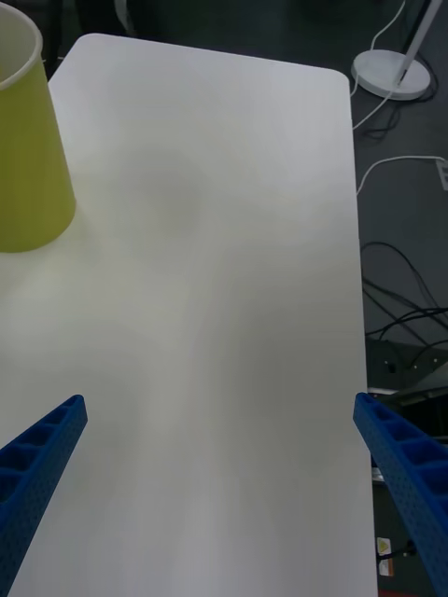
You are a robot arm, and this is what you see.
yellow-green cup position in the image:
column 27, row 159
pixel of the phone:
not in frame
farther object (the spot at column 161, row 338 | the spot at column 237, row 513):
the spot at column 161, row 338
